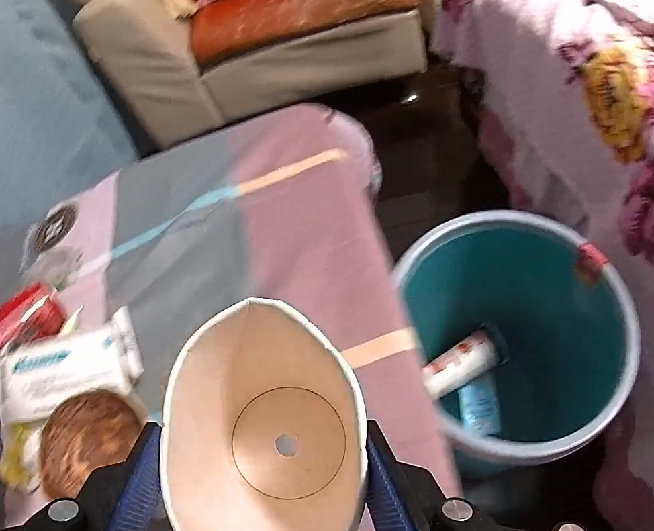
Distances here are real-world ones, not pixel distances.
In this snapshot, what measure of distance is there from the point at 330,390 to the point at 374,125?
4.131 ft

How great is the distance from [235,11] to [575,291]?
1.165m

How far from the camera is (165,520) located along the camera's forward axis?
0.227 meters

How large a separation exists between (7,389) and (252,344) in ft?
0.940

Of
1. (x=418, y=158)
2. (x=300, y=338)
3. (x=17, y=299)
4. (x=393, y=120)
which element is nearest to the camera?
(x=300, y=338)

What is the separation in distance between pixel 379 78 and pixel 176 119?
0.617m

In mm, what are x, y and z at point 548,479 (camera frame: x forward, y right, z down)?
(462, 326, 278)

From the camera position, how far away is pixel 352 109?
1.310m

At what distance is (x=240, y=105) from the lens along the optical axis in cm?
116.0

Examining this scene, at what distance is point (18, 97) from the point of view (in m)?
0.649

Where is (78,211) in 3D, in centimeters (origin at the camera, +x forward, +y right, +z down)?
(47.8, -32.6, -8.3)

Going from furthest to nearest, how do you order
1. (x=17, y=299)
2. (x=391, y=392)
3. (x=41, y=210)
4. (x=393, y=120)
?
(x=393, y=120) → (x=41, y=210) → (x=17, y=299) → (x=391, y=392)

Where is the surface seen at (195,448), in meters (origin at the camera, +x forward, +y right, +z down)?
(0.110, -0.039, 0.054)

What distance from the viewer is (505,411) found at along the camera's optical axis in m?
0.465

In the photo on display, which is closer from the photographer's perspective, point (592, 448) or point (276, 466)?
point (276, 466)

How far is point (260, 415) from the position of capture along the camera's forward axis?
13.5 cm

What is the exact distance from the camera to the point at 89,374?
279 millimetres

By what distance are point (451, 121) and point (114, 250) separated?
1.127 meters

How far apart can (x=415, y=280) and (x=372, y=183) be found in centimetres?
29.5

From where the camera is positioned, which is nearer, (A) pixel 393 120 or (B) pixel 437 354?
(B) pixel 437 354

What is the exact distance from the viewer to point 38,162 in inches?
27.60

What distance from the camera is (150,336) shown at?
1.065ft

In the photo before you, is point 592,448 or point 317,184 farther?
point 592,448
